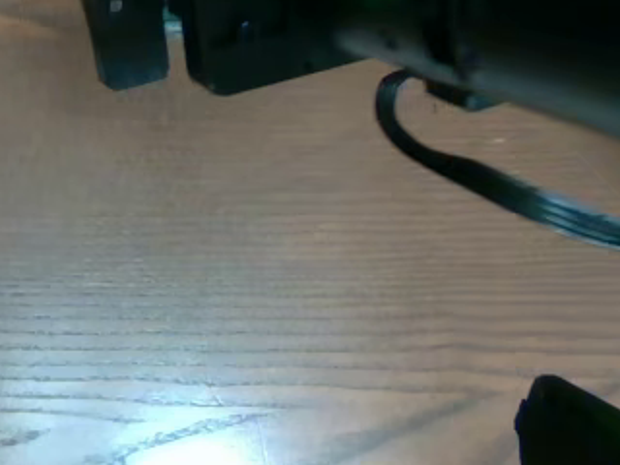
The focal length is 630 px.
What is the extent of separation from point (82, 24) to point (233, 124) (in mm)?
83

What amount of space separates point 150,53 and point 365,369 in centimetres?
20.3

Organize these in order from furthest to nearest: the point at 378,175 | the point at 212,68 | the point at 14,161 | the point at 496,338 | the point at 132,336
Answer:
the point at 496,338 → the point at 378,175 → the point at 132,336 → the point at 14,161 → the point at 212,68

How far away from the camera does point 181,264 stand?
292 millimetres

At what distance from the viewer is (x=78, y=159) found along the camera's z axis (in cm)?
27.4

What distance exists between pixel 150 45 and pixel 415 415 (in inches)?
9.28

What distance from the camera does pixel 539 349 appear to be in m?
0.347

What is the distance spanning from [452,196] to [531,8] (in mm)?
230

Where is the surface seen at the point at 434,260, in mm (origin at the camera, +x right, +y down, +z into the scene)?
(60, 13, 327)

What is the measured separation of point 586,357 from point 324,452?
0.146m

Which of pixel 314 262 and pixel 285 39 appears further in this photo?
pixel 314 262

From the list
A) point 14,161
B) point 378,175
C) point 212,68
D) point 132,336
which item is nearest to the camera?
point 212,68

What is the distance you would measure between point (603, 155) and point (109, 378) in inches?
10.72

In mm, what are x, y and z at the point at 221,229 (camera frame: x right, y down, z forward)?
(-42, -1, 296)

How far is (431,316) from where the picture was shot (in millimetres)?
329

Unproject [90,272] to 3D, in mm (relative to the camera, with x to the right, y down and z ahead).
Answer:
(-102, 19, 281)

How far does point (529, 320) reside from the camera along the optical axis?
1.128 feet

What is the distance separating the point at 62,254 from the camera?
0.276 metres

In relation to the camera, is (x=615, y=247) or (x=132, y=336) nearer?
(x=132, y=336)

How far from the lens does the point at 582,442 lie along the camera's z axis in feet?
0.280

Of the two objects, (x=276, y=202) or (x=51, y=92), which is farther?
(x=276, y=202)

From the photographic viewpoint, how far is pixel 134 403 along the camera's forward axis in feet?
0.958

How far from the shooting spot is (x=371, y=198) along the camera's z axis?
31.5cm
